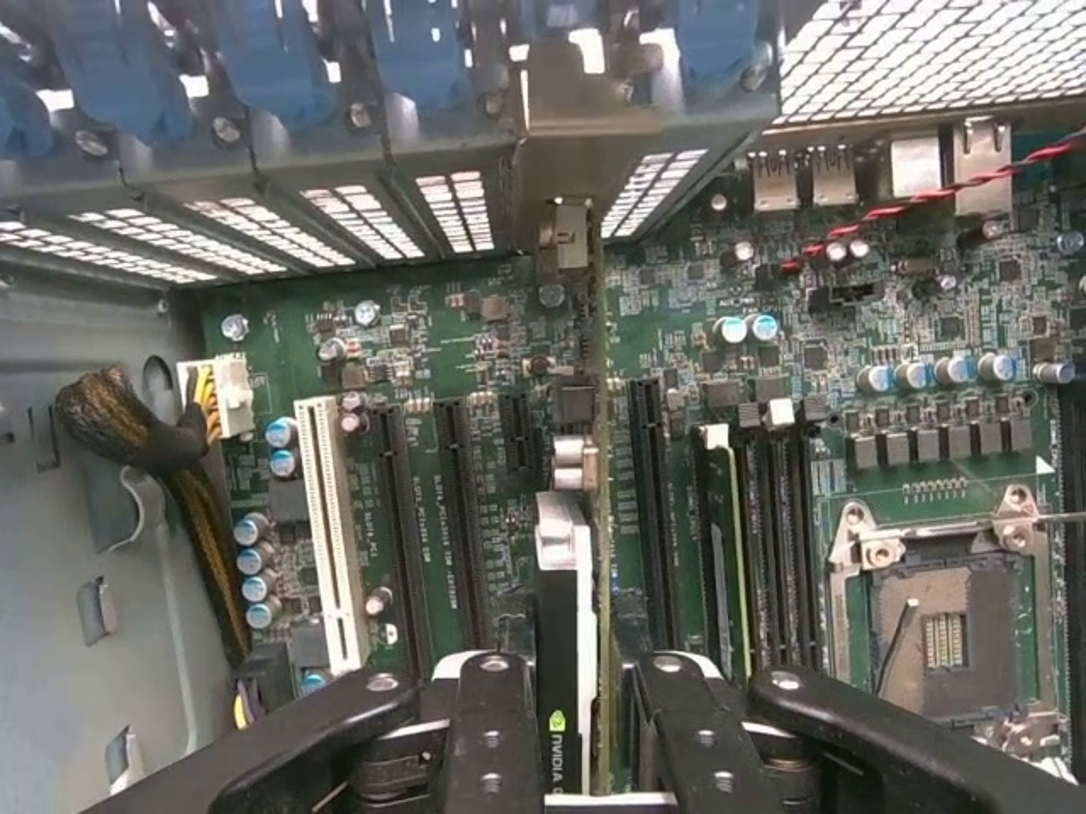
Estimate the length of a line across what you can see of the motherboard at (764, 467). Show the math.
True span ≈ 27.7 cm
Endpoints: (227, 464), (1063, 469)
Span in the image = √((1063 − 227)² + (469 − 464)²) = 836 px
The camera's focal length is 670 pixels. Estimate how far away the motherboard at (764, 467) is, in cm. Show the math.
Depth = focal length × true span / span in the image = 670 × 27.7 / 836 = 22.2 cm
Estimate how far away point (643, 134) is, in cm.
10.7
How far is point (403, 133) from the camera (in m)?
0.102
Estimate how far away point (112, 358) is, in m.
0.174
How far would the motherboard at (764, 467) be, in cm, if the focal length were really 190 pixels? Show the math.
Depth = focal length × true span / span in the image = 190 × 27.7 / 836 = 6.3 cm
